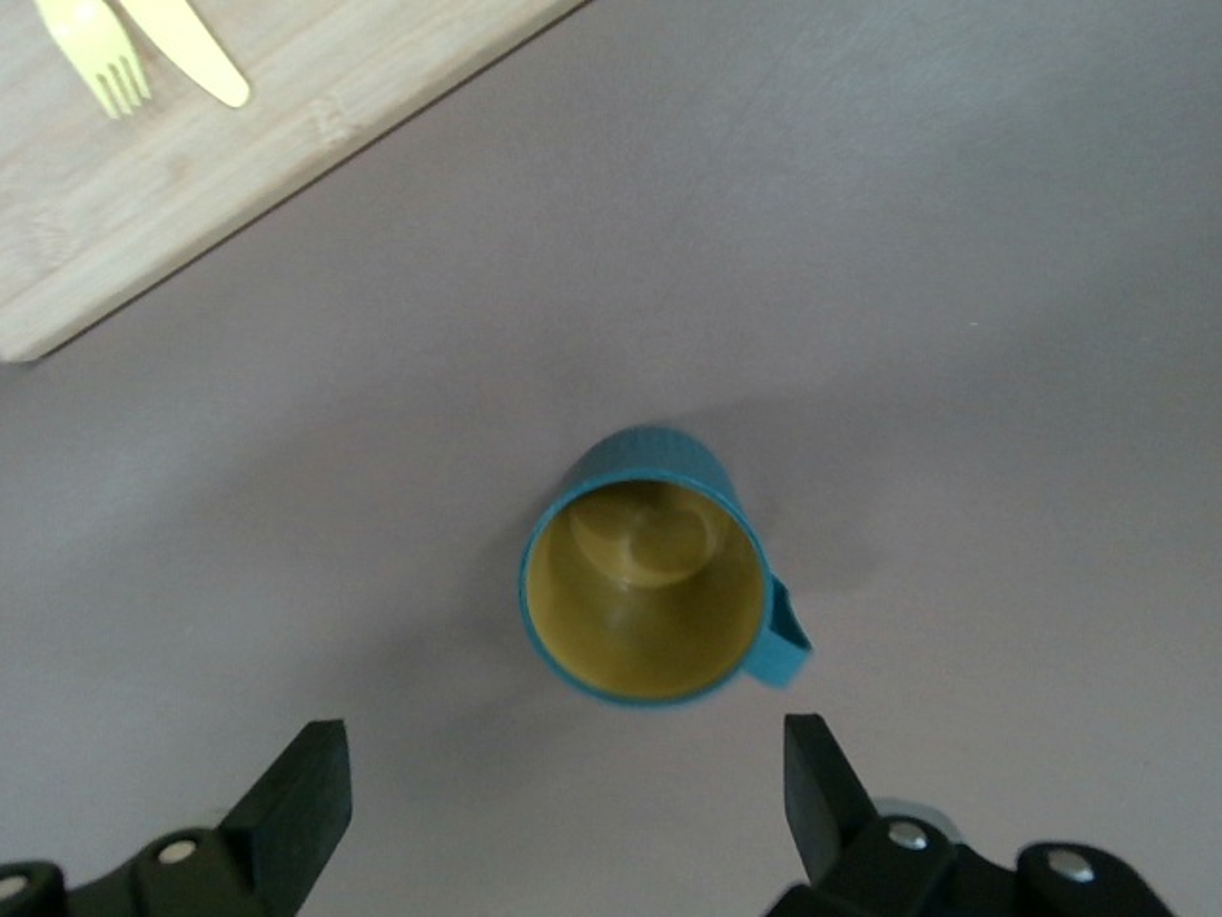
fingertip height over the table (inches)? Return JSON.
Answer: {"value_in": 6.6}
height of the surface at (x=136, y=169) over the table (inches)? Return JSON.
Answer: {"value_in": 0.7}
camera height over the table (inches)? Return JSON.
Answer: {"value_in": 12.4}
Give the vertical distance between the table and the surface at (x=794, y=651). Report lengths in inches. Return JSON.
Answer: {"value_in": 3.2}
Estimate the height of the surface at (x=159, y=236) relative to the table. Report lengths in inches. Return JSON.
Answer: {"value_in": 0.6}
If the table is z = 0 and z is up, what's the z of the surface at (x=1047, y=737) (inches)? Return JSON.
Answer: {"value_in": 0.0}
